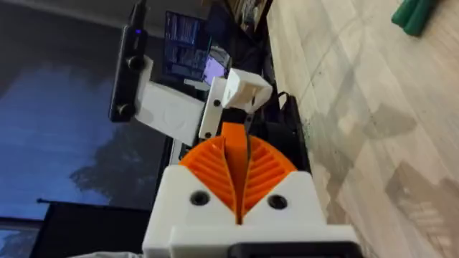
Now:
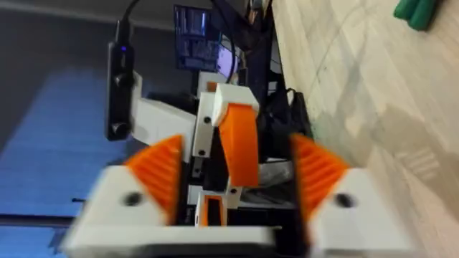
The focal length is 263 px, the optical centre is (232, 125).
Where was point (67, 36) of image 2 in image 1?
[49, 31]
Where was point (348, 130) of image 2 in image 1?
[341, 128]
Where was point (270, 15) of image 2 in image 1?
[263, 27]
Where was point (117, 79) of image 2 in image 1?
[128, 60]
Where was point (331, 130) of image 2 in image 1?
[324, 129]
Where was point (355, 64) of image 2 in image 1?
[350, 69]
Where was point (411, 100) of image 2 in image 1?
[403, 97]
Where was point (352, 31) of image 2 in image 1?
[348, 39]
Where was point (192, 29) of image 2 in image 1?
[182, 37]
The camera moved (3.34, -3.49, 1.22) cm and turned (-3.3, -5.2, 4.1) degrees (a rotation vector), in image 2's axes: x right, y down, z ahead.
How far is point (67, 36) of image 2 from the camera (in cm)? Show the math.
In image 1: (49, 31)
Lens distortion: small
Without the rotation = (49, 31) rotated by (3.3, 5.2, -4.1) degrees = (73, 32)
Parallax in x = 73 - 67 = 6 px, too small to triangulate
Depth by eye ≈ 174.4 cm
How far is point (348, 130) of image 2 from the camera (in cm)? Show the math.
In image 1: (341, 128)
Lens distortion: small
Without the rotation = (341, 128) rotated by (3.3, 5.2, -4.1) degrees = (370, 104)
Parallax in y = 104 - 130 = -26 px
Pixels from centre = 104 - 125 = -21 px
Depth = (focal length · move down - pixels from centre · move ahead) / parallax = (263 · (-3.49) - (-21) · 1.22) / (-26) = (-917.87 - (-25.62)) / (-26) = -892.25 / (-26) = 34.3 cm
